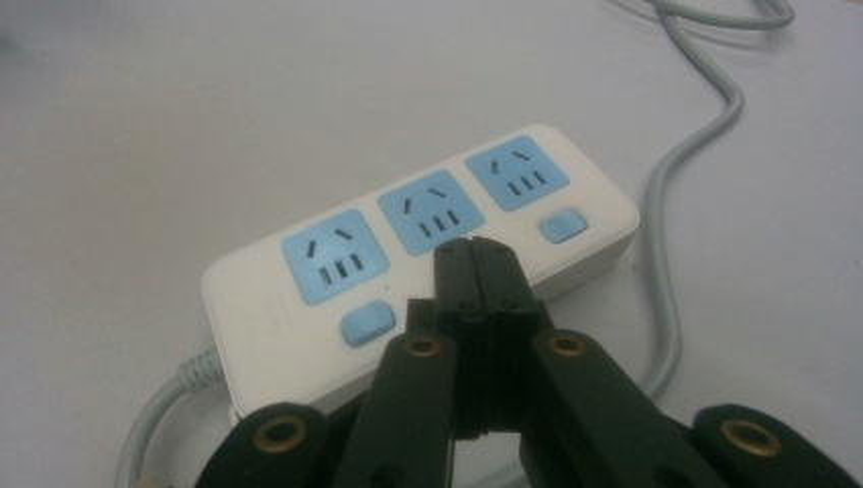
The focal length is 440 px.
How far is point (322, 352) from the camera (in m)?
0.149
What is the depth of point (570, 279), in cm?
17.7
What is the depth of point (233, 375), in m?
0.146
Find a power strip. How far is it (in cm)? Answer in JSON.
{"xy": [306, 293], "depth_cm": 16.1}
